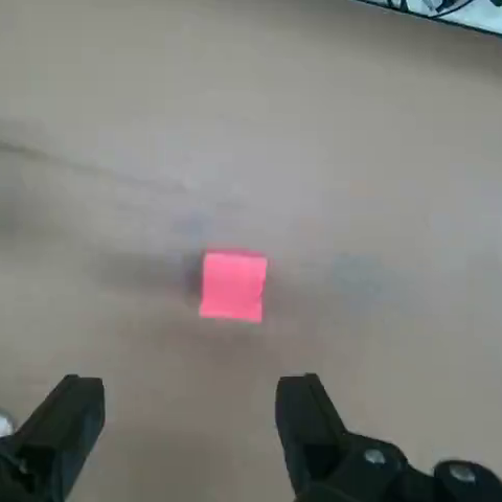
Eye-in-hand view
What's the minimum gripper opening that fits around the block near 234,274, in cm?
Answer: Probably around 5.8 cm.
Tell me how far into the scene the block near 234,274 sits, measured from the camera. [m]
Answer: That's 0.388 m.
